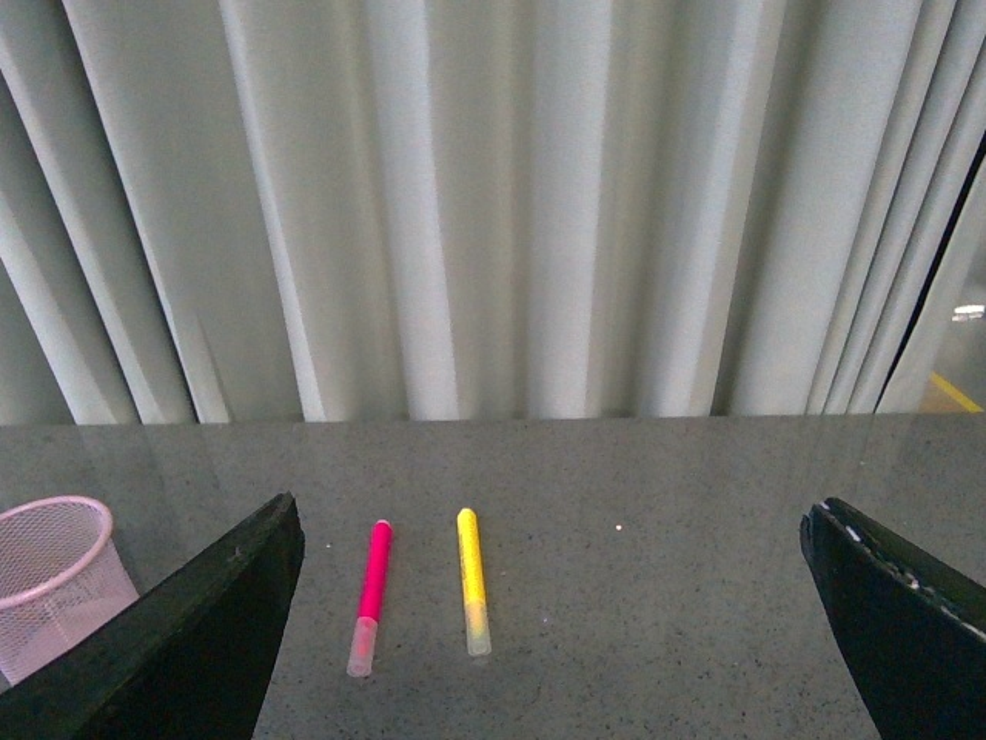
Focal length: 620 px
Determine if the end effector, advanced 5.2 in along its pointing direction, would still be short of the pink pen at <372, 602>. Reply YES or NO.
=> YES
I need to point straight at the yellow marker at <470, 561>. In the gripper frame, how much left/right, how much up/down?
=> 1.1 in to the left; 11.4 in down
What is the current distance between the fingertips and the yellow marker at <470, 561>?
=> around 15.4 in
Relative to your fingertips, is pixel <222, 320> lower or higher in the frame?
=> higher
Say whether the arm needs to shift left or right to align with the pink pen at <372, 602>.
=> left
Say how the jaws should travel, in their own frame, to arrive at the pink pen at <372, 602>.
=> 3.8 in to the left; 11.4 in down; 8.8 in forward
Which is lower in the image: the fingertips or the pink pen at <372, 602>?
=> the pink pen at <372, 602>
